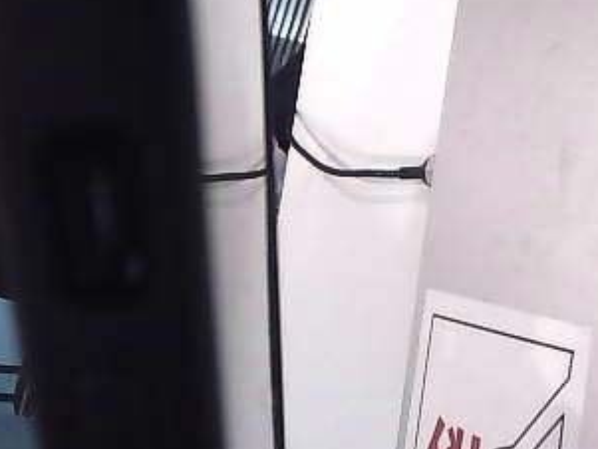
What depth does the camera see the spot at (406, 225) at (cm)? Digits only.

39.6

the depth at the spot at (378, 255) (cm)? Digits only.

41.5

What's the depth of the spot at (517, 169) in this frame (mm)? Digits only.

291

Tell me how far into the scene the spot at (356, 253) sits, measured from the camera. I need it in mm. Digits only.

434

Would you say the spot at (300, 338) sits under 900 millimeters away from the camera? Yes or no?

yes

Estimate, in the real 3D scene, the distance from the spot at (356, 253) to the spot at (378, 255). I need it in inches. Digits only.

0.8

